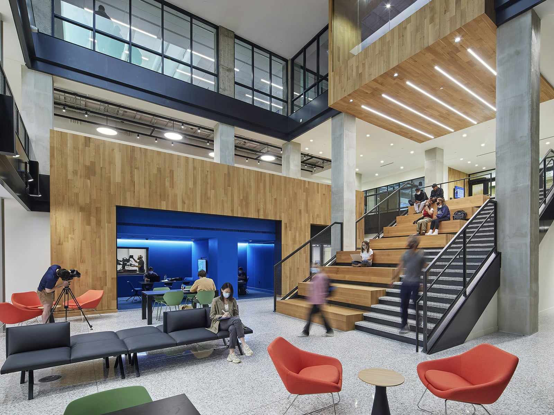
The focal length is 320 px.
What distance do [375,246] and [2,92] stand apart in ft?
31.3

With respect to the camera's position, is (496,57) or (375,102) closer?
(496,57)

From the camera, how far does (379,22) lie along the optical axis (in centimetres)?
907

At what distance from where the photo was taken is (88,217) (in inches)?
364

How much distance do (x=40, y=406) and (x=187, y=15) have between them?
1262 centimetres

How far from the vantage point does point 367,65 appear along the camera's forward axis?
355 inches

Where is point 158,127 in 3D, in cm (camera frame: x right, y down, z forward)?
(-499, -337, 1347)

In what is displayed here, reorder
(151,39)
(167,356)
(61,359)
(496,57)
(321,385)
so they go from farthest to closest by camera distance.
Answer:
1. (151,39)
2. (496,57)
3. (167,356)
4. (61,359)
5. (321,385)

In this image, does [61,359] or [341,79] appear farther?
[341,79]

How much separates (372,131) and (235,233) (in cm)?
682

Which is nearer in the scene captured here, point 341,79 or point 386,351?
point 386,351

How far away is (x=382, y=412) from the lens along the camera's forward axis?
303cm

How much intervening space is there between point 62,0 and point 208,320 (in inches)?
424

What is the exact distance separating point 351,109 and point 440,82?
8.85ft

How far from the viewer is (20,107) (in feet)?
32.6

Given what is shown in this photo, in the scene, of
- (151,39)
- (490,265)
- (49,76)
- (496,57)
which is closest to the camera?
(490,265)

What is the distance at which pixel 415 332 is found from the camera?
5.86 m

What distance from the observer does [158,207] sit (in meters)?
10.4

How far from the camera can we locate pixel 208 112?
39.4 ft

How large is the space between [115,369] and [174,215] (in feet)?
22.3

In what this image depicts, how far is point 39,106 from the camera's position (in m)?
9.07

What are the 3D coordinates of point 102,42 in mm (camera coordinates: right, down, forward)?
(-5584, -5294, 10306)

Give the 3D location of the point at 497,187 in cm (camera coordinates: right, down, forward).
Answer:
(475, -44, 690)
